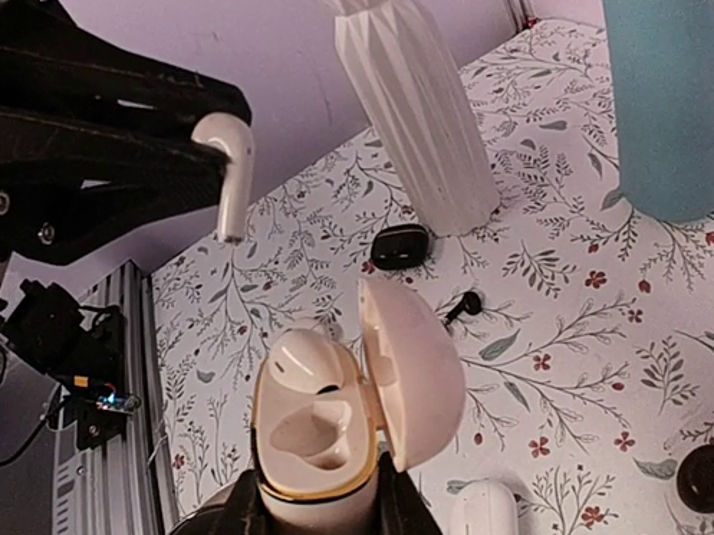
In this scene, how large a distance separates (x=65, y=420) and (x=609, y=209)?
2.029 ft

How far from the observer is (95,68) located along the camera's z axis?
9.8 centimetres

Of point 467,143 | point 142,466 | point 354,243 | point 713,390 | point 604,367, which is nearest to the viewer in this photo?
point 713,390

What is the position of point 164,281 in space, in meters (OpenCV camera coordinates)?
(-0.250, 0.020, 0.605)

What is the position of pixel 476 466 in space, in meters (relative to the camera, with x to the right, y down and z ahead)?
(0.078, 0.128, 0.294)

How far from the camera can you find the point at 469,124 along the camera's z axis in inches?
14.71

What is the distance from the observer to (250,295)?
0.508 metres

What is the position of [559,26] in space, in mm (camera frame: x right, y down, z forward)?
(301, -342, 613)

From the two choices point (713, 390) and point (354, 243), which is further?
point (354, 243)

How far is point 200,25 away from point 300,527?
0.615 meters

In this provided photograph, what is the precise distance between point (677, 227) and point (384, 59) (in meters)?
0.263

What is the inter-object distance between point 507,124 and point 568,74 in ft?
0.388

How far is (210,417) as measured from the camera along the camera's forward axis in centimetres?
41.4

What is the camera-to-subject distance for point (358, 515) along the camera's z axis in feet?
0.254

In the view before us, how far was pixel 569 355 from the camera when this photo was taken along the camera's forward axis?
1.036ft

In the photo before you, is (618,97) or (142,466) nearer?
(618,97)

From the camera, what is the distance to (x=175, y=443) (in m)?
0.409

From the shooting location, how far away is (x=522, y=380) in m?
0.320

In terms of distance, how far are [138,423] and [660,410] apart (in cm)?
45.3

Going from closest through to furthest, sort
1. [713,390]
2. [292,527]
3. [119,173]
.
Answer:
[292,527], [119,173], [713,390]

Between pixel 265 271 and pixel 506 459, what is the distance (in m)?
0.330

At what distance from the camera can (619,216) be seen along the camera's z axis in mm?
369
